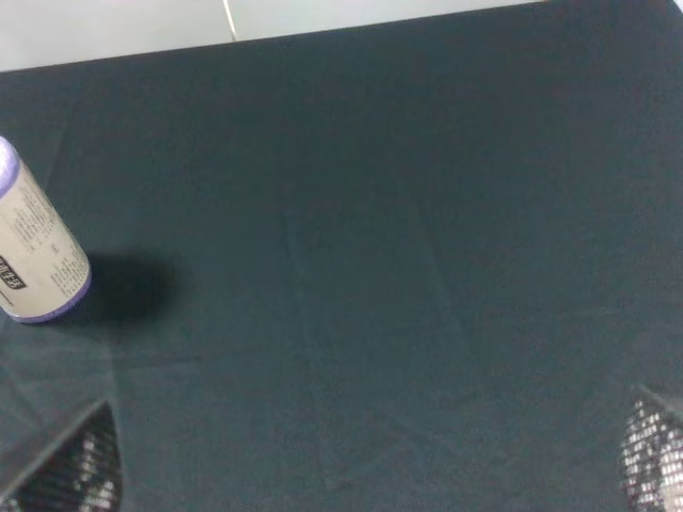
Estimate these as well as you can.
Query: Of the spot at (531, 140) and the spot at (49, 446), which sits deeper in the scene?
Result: The spot at (531, 140)
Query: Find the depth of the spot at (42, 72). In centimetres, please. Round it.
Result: 65 cm
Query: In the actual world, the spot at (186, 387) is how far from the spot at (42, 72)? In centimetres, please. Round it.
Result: 41 cm
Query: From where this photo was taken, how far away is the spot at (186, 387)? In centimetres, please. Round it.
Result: 41 cm
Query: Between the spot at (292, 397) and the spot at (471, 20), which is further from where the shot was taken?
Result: The spot at (471, 20)
